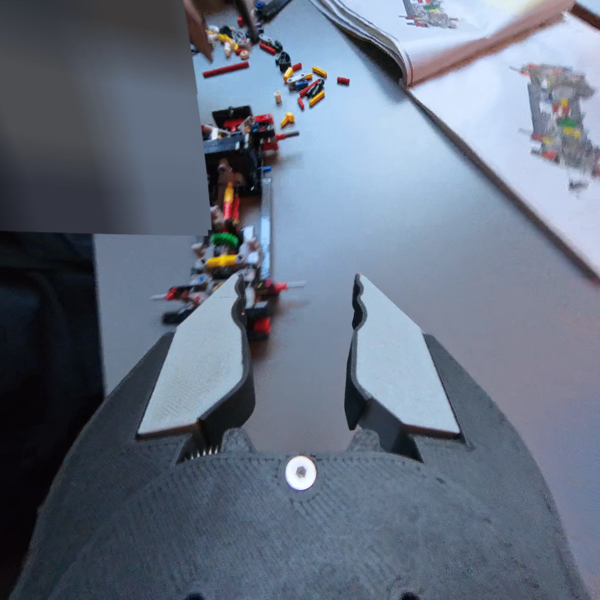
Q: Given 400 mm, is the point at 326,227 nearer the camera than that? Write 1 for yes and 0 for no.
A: 1
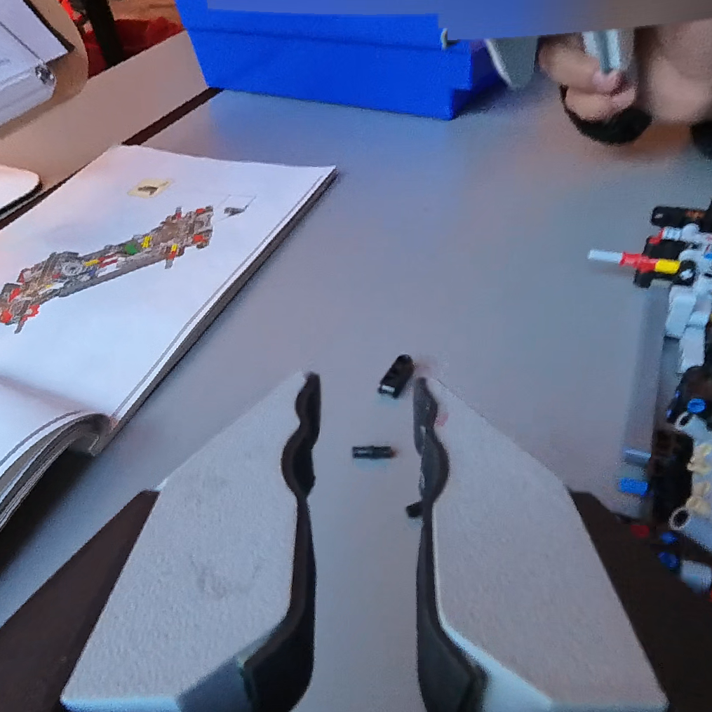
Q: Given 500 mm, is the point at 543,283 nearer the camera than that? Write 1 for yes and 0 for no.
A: 1
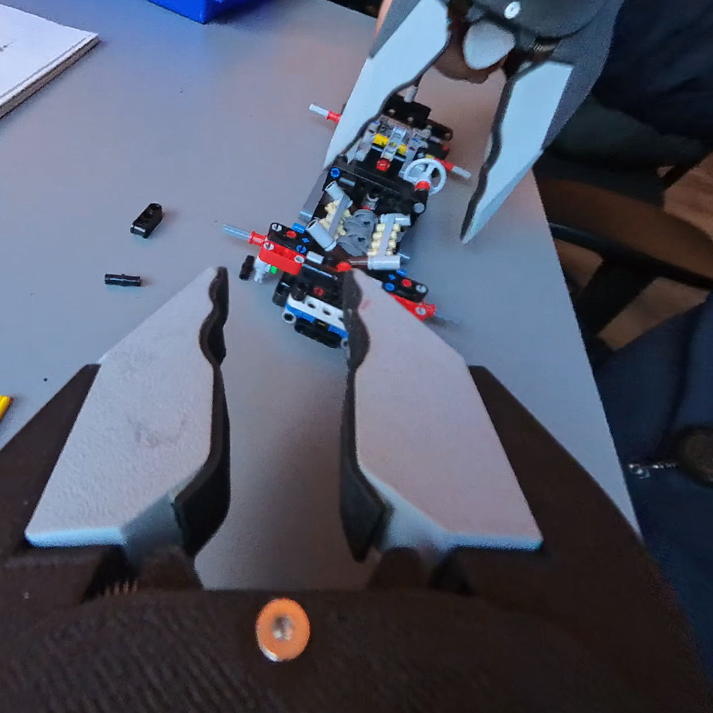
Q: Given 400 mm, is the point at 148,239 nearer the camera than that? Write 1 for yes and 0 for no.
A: 1
